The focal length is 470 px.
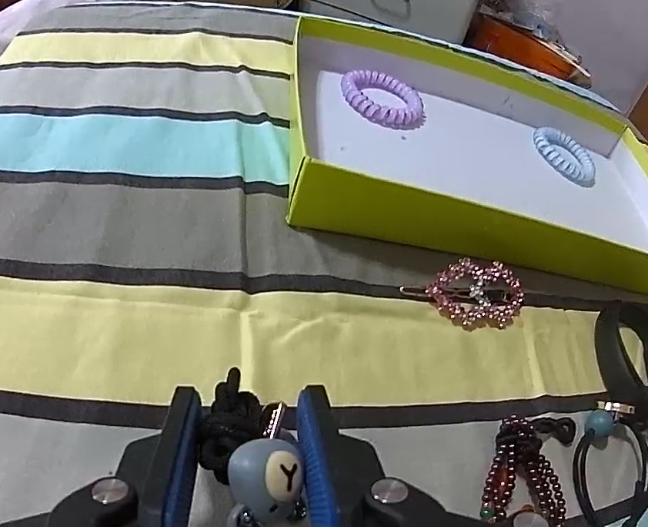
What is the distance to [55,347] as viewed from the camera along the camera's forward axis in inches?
5.27

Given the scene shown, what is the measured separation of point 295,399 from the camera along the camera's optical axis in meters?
0.147

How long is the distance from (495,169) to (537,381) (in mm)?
133

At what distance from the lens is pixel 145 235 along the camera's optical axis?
0.561 ft

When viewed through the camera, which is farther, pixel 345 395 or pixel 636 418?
pixel 636 418

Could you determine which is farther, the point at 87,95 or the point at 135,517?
the point at 87,95

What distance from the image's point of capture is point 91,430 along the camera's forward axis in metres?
0.122

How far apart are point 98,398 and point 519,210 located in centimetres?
22.2

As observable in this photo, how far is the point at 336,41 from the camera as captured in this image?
0.894 feet

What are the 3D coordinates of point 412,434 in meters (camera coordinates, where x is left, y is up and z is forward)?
(-0.031, -0.057, 0.151)

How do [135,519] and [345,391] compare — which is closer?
[135,519]

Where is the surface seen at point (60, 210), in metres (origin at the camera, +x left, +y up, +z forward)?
(0.104, 0.022, 0.167)

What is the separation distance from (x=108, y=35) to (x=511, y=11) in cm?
125.8

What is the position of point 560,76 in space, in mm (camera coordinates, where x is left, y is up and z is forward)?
(-664, 503, 1111)

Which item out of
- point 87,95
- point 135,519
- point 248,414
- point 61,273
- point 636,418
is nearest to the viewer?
point 135,519

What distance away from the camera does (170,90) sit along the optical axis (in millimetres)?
235

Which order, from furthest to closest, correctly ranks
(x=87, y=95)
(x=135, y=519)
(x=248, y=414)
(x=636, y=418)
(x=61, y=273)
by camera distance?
(x=87, y=95), (x=636, y=418), (x=61, y=273), (x=248, y=414), (x=135, y=519)

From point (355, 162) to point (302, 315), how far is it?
0.306 feet

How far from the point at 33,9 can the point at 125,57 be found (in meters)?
0.260

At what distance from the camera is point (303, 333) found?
16.4 centimetres

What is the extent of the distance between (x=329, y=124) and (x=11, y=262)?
16.8cm

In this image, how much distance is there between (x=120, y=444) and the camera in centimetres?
12.2

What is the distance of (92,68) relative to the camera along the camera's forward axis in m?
0.236
